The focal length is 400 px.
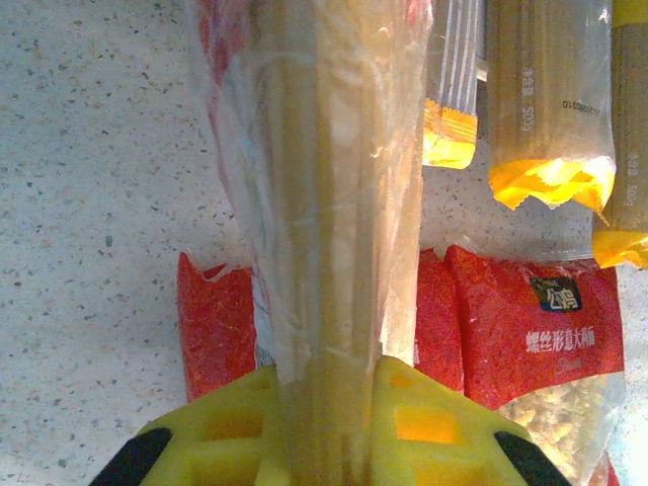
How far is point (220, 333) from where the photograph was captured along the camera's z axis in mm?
171

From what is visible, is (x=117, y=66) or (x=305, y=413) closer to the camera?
(x=305, y=413)

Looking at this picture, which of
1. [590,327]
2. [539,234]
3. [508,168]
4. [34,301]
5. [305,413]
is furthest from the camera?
[539,234]

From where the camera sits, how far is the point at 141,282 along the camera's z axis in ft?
0.65

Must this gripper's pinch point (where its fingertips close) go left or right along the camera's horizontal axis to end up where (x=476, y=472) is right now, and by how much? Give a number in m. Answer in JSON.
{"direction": "right", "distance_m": 0.019}

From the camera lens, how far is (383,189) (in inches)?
2.30

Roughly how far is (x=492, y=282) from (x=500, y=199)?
2.30 inches

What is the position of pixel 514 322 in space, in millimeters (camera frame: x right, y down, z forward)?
(118, 50, 242)

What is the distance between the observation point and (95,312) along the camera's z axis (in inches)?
7.42

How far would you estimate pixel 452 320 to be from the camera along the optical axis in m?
0.23

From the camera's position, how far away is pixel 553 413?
25.9cm

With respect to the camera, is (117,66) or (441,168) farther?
(441,168)

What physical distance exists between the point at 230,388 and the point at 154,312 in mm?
143

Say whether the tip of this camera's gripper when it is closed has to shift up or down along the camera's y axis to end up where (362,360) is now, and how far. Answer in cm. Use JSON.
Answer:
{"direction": "up", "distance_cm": 1.7}

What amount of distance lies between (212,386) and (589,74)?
0.24 metres

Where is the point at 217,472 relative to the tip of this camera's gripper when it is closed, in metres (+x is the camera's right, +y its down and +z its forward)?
(-0.016, -0.002, -0.038)

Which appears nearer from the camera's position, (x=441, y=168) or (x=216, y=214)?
(x=216, y=214)

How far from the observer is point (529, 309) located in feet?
0.81

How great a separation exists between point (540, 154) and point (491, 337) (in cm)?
11.1

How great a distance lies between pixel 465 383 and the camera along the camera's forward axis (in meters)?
0.24

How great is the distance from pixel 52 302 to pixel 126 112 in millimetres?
98

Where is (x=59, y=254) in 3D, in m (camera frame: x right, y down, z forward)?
(-0.124, 0.006, 0.183)

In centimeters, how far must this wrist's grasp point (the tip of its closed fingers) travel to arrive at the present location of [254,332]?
8.7

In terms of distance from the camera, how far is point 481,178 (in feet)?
0.97

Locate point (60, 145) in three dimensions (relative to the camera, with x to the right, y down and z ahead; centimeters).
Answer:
(-12.5, -4.6, 18.4)

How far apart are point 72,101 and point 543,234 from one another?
33.5 centimetres

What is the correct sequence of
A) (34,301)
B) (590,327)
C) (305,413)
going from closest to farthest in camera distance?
(305,413) < (34,301) < (590,327)
